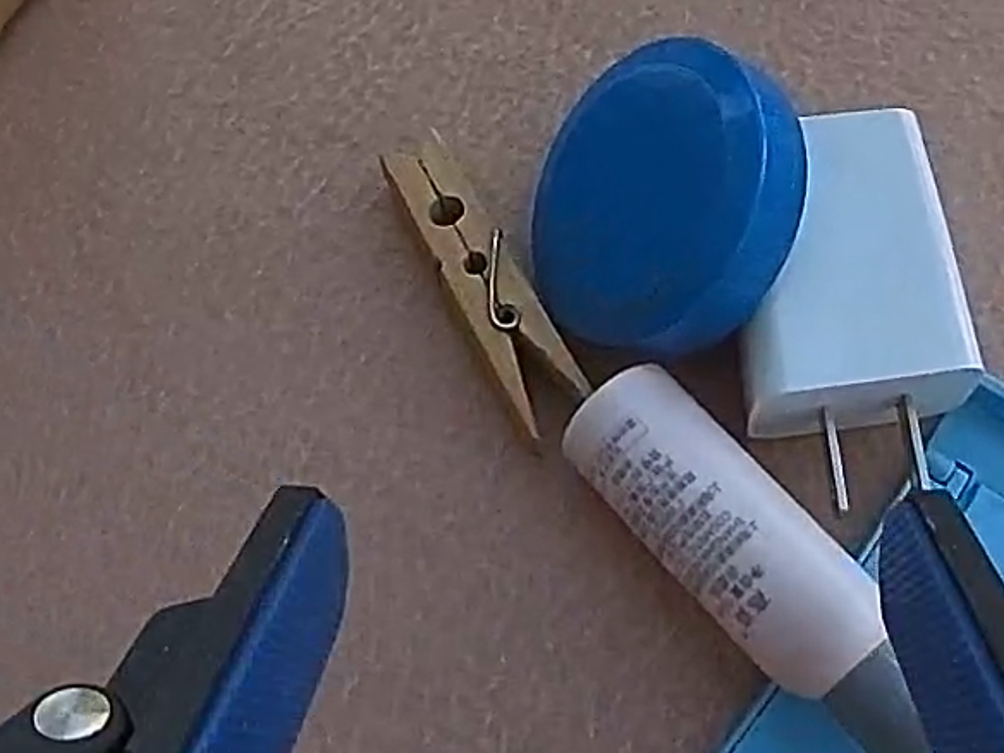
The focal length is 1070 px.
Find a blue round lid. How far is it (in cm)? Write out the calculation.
Location: (669, 200)
Opposite edges: (604, 350), (731, 53)
Size in pixels = sqrt((731 - 604)^2 + (350 - 53)^2) = 323 px
Actual size: about 4.8 cm
Depth = focal length * actual size / size in pixels = 1070 * 4.8 / 323 = 15.9 cm
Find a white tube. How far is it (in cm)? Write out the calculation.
Location: (726, 535)
Opposite edges: (716, 619), (814, 523)
Size in pixels = sqrt((814 - 716)^2 + (619 - 523)^2) = 137 px
Actual size: about 1.9 cm
Depth = focal length * actual size / size in pixels = 1070 * 1.9 / 137 = 14.8 cm
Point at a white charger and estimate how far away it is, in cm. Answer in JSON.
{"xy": [863, 277], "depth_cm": 15.5}
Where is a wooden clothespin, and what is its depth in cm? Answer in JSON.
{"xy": [477, 303], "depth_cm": 16.8}
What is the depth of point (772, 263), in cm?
14.9
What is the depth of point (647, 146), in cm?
16.1
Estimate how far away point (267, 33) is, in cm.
20.8
